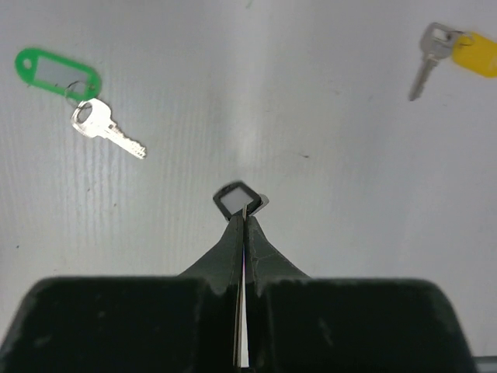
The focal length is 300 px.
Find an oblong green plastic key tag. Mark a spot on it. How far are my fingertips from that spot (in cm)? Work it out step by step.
Where the fingertips would meet: at (244, 221), depth ~ 14.9 cm
Oblong green plastic key tag: at (57, 74), depth ~ 18.6 cm
Ahead = object depth - fingertip depth = 18.6 - 14.9 = 3.7 cm
Right of the fingertips ~ -11.7 cm
Down from the fingertips ~ -8.7 cm
Distance = sqrt(ahead**2 + right**2 + down**2) = sqrt(3.7**2 + (-11.7)**2 + (-8.7)**2) = 15.0 cm
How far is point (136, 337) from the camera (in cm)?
3.0
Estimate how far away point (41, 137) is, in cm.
19.7
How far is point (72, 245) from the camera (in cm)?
22.3
